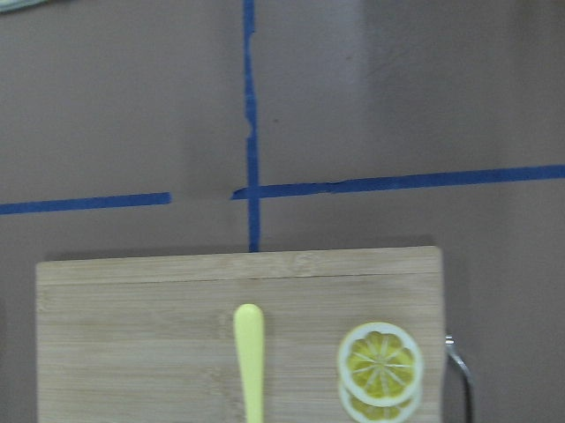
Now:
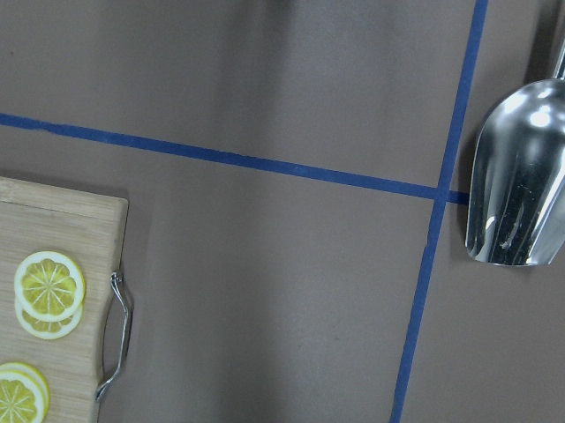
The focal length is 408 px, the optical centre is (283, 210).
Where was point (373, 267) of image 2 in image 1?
out of view
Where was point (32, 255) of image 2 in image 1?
[353, 330]
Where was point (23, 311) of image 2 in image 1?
[352, 399]
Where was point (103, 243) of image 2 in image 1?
[431, 301]
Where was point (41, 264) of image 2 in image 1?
[365, 340]
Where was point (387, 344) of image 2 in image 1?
out of view
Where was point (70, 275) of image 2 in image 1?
[403, 346]
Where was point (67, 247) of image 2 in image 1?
[389, 313]
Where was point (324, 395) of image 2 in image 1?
out of view
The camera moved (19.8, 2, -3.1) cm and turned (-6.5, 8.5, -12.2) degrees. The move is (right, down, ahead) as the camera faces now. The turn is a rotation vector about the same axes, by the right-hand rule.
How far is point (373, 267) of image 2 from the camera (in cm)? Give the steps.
Same point in image 1: out of view, so can't triangulate
Depth ~ 35.0 cm
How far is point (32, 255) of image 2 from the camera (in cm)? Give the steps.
Same point in image 1: (353, 330)
Lens distortion: small
Without the rotation = (353, 330) rotated by (6.5, -8.5, 12.2) degrees = (270, 286)
Shift in x = 270 - 32 = 238 px
Pixels from centre = 270 - 283 = -13 px
Depth = (focal length * move right - pixels from centre * move ahead) / shift = (408 * 19.8 - (-13) * (-3.1)) / 238 = (8078.4 - 40.3) / 238 = 8038.1 / 238 = 33.8 cm
